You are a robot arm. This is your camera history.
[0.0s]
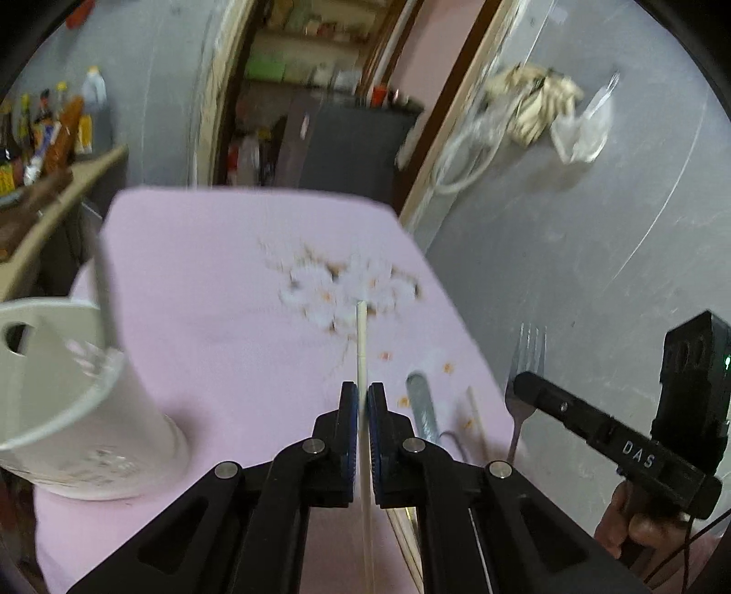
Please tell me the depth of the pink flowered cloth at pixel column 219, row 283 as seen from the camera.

approx. 26.8 centimeters

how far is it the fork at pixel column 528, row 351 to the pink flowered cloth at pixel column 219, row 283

approx. 28.8 centimeters

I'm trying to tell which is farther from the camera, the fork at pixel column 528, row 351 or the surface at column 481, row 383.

the surface at column 481, row 383

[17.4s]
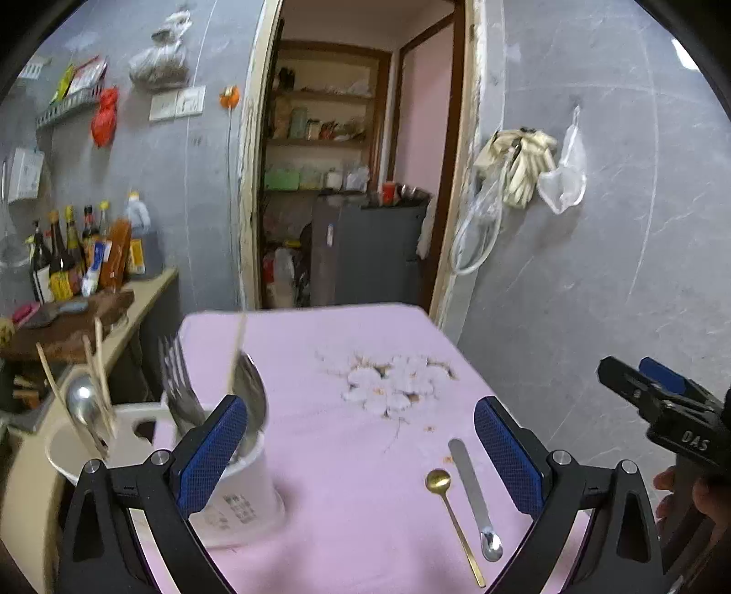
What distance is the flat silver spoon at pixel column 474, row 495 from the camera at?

approx. 24.0 centimeters

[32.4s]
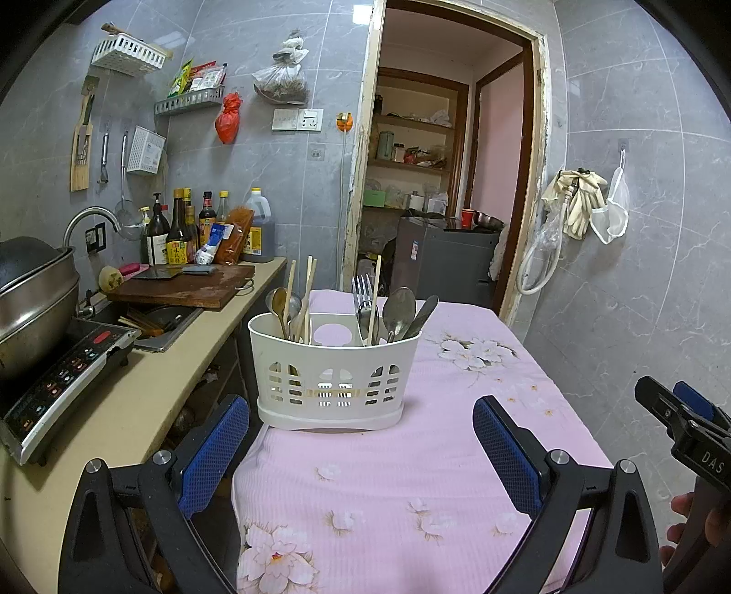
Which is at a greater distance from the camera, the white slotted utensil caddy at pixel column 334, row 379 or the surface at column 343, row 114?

the surface at column 343, row 114

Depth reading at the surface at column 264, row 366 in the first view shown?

approx. 22.7 centimeters

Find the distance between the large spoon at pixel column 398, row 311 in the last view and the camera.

approx. 31.8 centimeters

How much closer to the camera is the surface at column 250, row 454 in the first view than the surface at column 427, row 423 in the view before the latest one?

16.2 centimeters

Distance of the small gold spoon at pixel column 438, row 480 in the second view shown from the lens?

approx. 25.6 centimeters

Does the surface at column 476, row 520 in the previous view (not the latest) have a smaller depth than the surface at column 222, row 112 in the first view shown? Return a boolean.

true

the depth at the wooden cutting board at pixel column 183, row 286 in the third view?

approx. 57.9 centimeters

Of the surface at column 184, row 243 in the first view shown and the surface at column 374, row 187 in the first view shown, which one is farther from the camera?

the surface at column 374, row 187 in the first view shown

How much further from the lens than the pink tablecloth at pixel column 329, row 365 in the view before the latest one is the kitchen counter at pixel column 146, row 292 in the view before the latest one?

approx. 12.8 centimeters

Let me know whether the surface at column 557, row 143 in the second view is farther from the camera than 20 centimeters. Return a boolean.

true

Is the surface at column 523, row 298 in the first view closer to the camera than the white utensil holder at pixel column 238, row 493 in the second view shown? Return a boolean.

false

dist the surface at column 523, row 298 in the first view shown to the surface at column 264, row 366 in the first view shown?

approx. 71.5 centimeters

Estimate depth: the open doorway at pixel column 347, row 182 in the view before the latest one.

approx. 185.3 centimeters

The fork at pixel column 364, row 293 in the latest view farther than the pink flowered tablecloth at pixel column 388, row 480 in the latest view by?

approx. 7.6 centimeters

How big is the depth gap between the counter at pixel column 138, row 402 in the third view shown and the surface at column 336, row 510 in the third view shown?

approx. 6.5 centimeters

